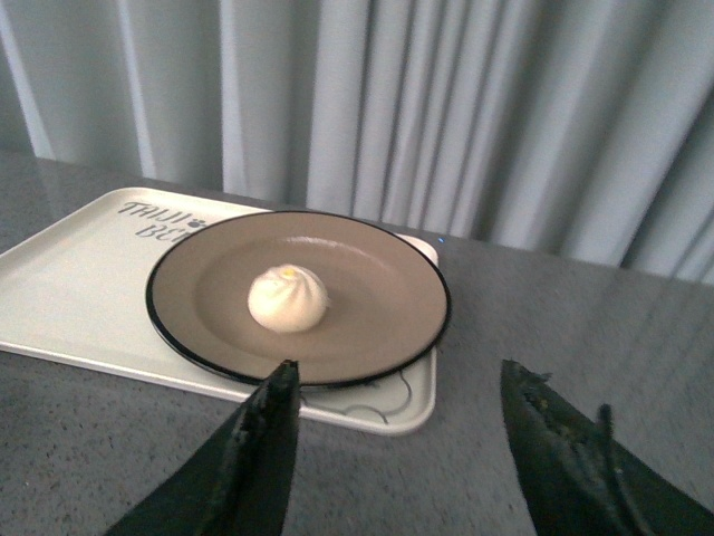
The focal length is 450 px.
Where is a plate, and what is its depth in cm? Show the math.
Location: (385, 318)
Edge pixels: (146, 299), (449, 299)
Apparent span = 449 − 146 = 303 px
Actual span ≈ 22.5 cm
Distance from the camera = focal length × actual span ÷ apparent span = 450 × 22.5 ÷ 303 = 33.4 cm
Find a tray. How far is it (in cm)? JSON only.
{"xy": [73, 281], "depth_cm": 39.5}
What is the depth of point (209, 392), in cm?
29.6
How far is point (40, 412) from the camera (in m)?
0.279
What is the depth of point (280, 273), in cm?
32.6
